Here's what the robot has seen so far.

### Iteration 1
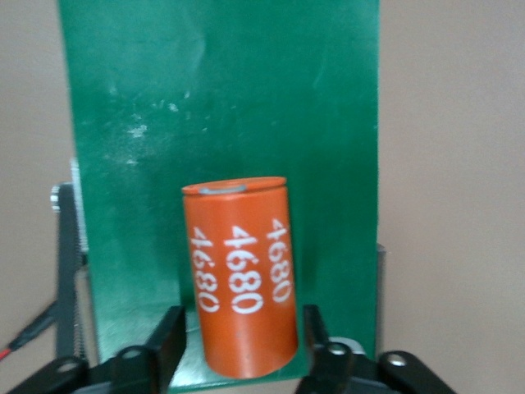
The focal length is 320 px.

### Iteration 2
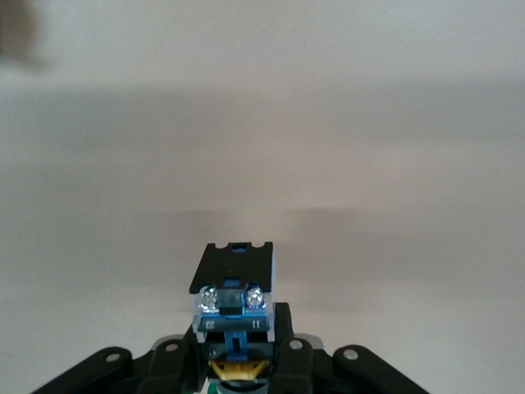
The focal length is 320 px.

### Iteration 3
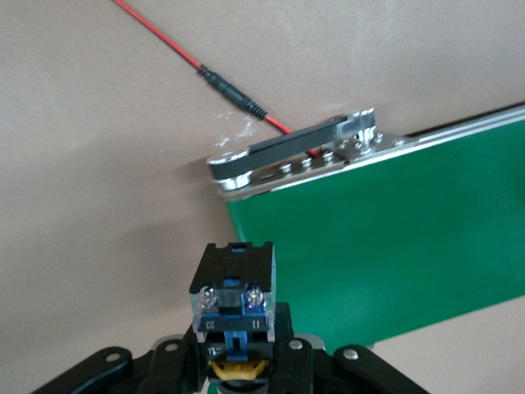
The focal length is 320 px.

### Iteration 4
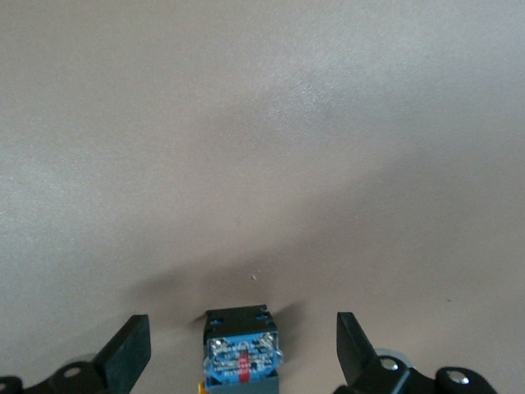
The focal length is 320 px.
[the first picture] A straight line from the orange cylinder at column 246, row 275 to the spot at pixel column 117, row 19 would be thirteen centimetres long.
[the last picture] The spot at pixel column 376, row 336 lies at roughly nineteen centimetres from the camera.
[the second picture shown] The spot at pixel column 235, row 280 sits eleven centimetres from the camera.
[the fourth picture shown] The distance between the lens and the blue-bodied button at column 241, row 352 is fifteen centimetres.
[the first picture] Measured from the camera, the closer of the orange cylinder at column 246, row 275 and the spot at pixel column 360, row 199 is the orange cylinder at column 246, row 275.
